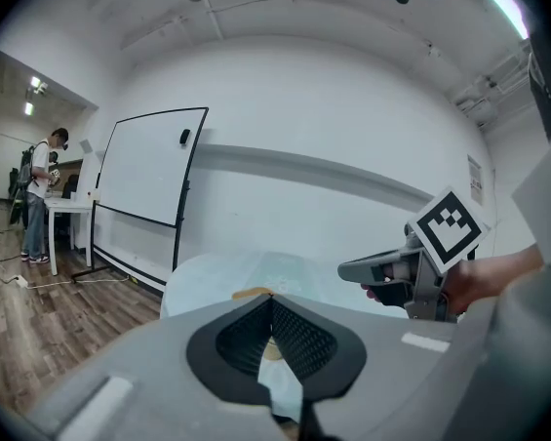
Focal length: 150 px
Q1. Tell me how far into the scene the spot at (390, 229) sits, measured from the camera. Give it in cm. Number only.
A1. 112.0

Q2. Between the spot at (232, 259) and the spot at (188, 300), which is nearer the lens?
A2. spot at (188, 300)

Q3. depth of the spot at (190, 174)
Give it in cm. Number only.
A3. 120.4

Q4. Is the spot at (297, 294) out past 70 cm from the camera?
A4. no

Q5. How far does the camera sit from the spot at (336, 169) in cm? Number only.
A5. 109.8

Q6. What's the depth to the spot at (196, 196) in cm? Number only.
A6. 119.9

Q7. How long would a straight line from the spot at (390, 229) to the spot at (232, 259) be in cm? Number only.
A7. 131.0

